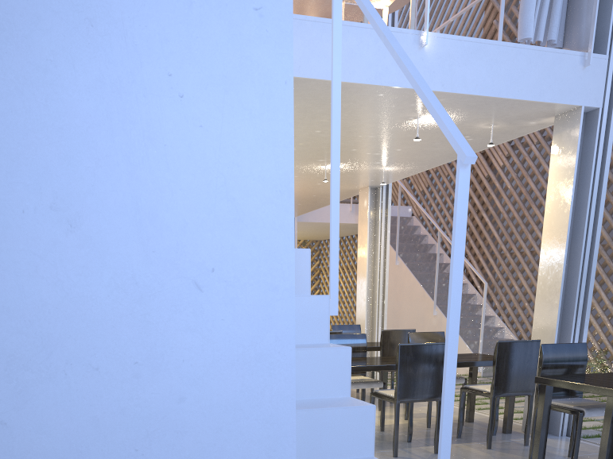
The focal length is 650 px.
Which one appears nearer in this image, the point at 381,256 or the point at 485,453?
the point at 485,453

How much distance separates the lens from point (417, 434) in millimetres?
2771

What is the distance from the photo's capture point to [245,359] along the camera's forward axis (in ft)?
1.27

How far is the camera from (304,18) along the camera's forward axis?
2.47 meters

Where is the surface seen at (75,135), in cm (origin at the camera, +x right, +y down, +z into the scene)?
(-11, -4, 37)

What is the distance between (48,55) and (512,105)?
2.59 meters

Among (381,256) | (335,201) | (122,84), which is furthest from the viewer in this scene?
(381,256)

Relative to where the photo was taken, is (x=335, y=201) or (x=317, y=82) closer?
(x=335, y=201)

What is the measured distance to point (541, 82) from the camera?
2.75m

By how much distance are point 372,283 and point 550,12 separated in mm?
2007

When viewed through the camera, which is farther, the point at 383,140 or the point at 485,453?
the point at 383,140

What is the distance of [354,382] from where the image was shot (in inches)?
111

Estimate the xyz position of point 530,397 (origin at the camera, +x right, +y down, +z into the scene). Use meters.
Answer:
(0.88, 0.61, 2.56)

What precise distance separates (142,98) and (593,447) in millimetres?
2597

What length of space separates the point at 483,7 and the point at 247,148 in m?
6.34

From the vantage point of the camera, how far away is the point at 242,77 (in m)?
0.40

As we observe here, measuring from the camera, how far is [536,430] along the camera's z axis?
2153mm

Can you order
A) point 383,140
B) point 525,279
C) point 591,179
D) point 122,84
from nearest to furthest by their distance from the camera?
point 122,84
point 591,179
point 383,140
point 525,279

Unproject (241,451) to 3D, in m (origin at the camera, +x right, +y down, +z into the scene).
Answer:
(-0.04, 0.12, 0.38)

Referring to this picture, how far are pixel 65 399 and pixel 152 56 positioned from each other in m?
0.17

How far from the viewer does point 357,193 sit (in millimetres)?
4859

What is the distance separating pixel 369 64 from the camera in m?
2.53

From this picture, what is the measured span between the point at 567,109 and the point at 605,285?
168 inches
